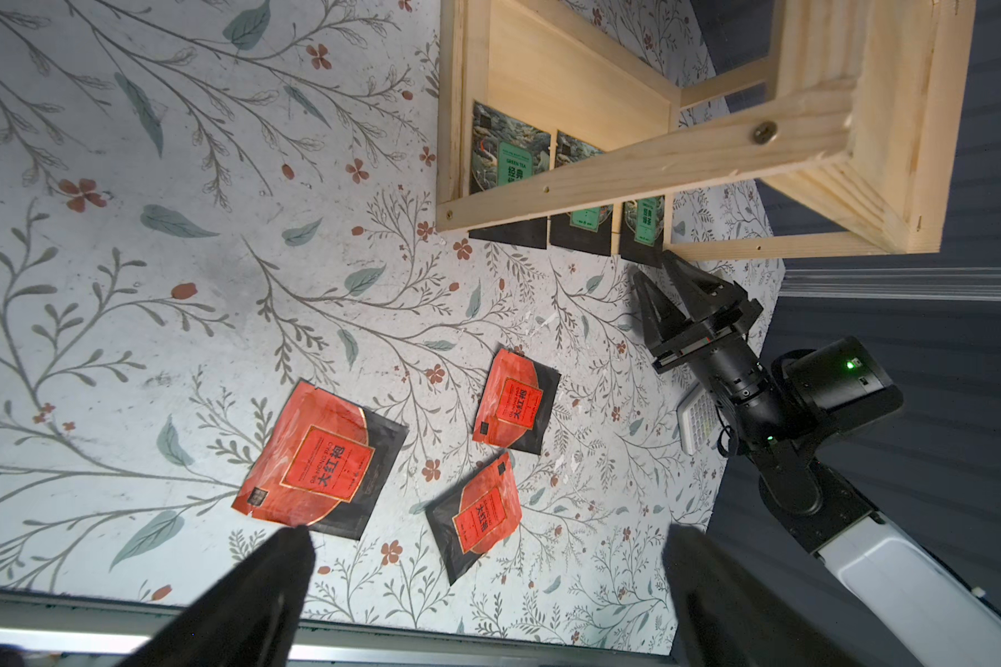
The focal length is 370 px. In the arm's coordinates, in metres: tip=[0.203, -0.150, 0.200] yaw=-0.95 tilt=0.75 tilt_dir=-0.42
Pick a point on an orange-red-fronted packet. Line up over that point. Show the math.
Orange-red-fronted packet: at (323, 466)
Where the gripper would land: (303, 391)
Error right in the image ~ 0.008 m
Error up in the image ~ -0.049 m
Image right, in the arm's axes = (cos(yaw), sin(yaw)) = (cos(-0.95), sin(-0.95)) = (0.582, -0.813)
Image up, in the arm's axes = (-sin(yaw), cos(yaw)) = (0.813, 0.582)
Move = error right * image right + error up * image up = 0.008 * (0.582, -0.813) + (-0.049) * (0.813, 0.582) = (-0.035, -0.035) m
Goal = tip + move = (0.203, -0.150) + (-0.035, -0.035) = (0.168, -0.185) m
Distance to move = sqrt((-0.035)**2 + (-0.035)**2) = 0.049 m
Lined up before moving (within 0.02 m)? 0.049 >= 0.02, so no
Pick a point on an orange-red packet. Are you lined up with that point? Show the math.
Orange-red packet: at (523, 383)
Where the gripper would land: (303, 391)
Error right in the image ~ 0.186 m
Error up in the image ~ -0.024 m (measured in the arm's xy plane; from this camera angle, the point appears above the landing spot)
Image right, in the arm's axes = (cos(yaw), sin(yaw)) = (cos(-0.95), sin(-0.95)) = (0.582, -0.813)
Image up, in the arm's axes = (-sin(yaw), cos(yaw)) = (0.813, 0.582)
Move = error right * image right + error up * image up = 0.186 * (0.582, -0.813) + (-0.024) * (0.813, 0.582) = (0.089, -0.165) m
Goal = tip + move = (0.203, -0.150) + (0.089, -0.165) = (0.292, -0.315) m
Distance to move = sqrt(0.089**2 + (-0.165)**2) = 0.187 m
Lined up (within 0.02 m)? 0.187 >= 0.02, so no
